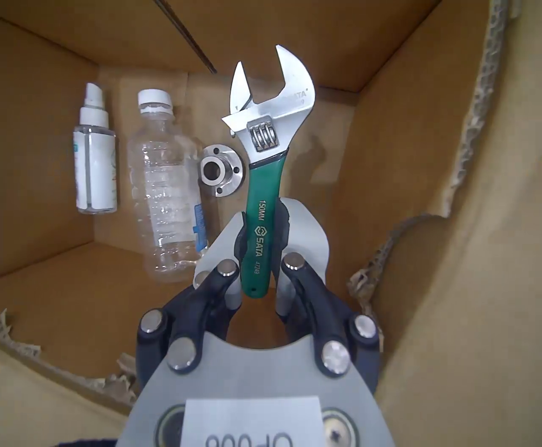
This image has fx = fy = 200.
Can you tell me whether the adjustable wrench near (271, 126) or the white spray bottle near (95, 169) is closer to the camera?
The adjustable wrench.

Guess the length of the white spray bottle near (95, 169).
About 5.6 inches.

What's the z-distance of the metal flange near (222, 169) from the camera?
About 8.0 inches.

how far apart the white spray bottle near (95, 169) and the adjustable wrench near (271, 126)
About 8.7 inches.

